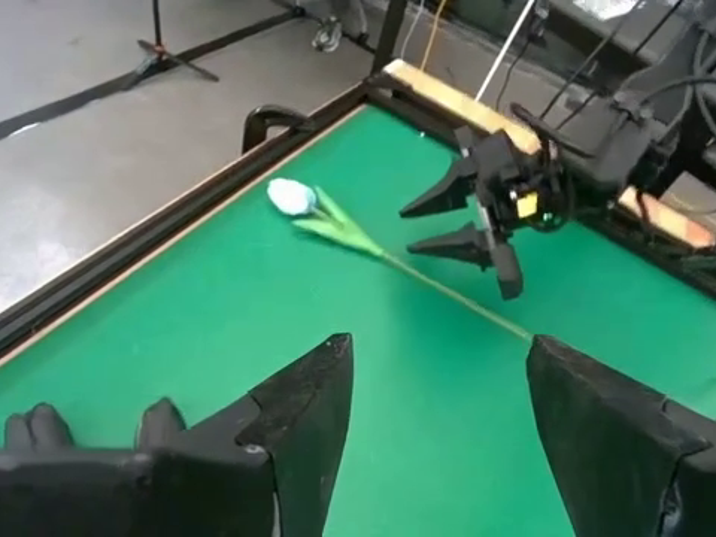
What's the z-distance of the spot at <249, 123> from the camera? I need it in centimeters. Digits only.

60.7

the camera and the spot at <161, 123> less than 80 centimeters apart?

No

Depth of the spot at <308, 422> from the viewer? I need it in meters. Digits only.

0.072

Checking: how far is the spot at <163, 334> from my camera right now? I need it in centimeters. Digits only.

42.2

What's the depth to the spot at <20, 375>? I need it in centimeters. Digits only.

37.6

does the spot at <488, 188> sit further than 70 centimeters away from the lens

No

